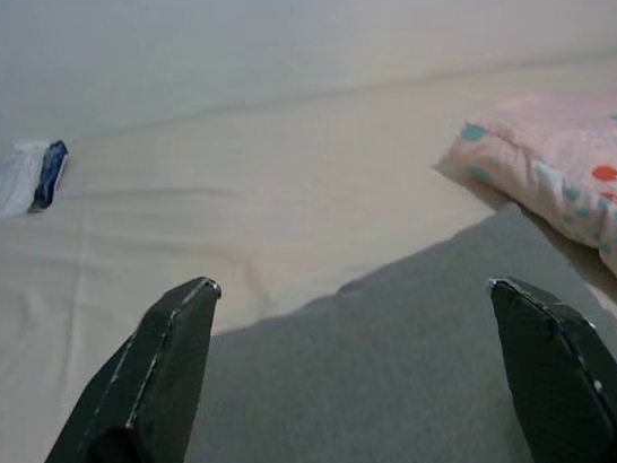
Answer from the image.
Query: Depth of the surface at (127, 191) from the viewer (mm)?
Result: 763 mm from the camera.
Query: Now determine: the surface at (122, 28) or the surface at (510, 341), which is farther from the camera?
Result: The surface at (122, 28), I'd say.
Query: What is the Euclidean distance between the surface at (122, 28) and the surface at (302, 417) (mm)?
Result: Roughly 736 mm.
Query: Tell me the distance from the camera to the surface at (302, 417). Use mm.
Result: Maybe 314 mm.
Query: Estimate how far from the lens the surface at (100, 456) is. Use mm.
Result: Roughly 65 mm.
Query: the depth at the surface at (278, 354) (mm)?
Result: 353 mm or so.
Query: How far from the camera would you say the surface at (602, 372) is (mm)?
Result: Depth: 72 mm.
